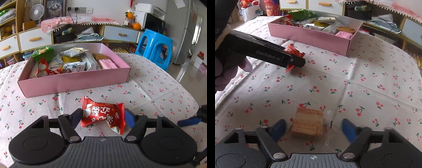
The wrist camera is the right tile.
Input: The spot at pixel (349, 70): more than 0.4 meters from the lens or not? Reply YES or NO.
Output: NO
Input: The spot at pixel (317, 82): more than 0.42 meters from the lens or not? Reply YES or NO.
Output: NO
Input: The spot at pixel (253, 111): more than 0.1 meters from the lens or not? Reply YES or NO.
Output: YES
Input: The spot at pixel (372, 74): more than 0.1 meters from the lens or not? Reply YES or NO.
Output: YES
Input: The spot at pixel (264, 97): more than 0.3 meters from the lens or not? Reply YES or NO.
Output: NO
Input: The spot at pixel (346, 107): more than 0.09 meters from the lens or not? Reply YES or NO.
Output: YES
